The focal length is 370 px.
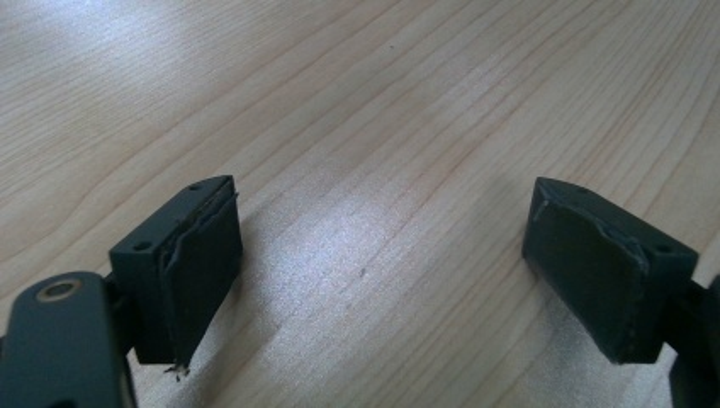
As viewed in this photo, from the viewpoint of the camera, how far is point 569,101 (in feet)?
0.419

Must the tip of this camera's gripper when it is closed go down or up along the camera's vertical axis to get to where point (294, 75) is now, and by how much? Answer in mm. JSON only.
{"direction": "up", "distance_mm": 41}

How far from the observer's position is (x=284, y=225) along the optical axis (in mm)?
106

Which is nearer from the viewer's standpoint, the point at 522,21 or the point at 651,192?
the point at 651,192

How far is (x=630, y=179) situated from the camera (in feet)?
0.378

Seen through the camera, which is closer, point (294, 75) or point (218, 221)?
point (218, 221)

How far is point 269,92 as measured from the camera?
0.126 m

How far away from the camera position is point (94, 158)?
11.4cm

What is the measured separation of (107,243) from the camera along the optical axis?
103 millimetres

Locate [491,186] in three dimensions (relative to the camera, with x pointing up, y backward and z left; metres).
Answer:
(0.006, -0.113, -0.040)

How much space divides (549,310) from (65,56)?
0.179m

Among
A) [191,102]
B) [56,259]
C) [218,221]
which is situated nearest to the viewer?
[218,221]

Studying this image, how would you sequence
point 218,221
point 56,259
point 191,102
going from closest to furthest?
point 218,221, point 56,259, point 191,102

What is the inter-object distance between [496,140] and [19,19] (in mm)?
180

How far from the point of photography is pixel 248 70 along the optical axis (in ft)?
0.427

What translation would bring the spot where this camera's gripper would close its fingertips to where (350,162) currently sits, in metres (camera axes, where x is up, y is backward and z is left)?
(0.008, -0.008, 0.008)

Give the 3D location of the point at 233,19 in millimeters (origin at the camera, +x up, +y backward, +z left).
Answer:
(71, -141, 49)

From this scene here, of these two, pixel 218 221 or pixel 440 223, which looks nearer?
pixel 218 221

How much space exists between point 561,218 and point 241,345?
78 millimetres

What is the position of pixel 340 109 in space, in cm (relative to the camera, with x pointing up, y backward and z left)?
(3.2, -12.4, 0.7)

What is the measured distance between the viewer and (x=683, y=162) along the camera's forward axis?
0.388 feet

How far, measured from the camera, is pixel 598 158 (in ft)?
0.388

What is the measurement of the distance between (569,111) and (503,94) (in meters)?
0.023

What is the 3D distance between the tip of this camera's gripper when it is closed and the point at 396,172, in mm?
11

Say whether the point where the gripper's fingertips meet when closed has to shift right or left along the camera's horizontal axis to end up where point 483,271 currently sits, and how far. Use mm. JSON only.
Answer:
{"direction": "right", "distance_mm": 29}

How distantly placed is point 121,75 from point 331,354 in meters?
0.118

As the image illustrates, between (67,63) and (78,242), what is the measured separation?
71 mm
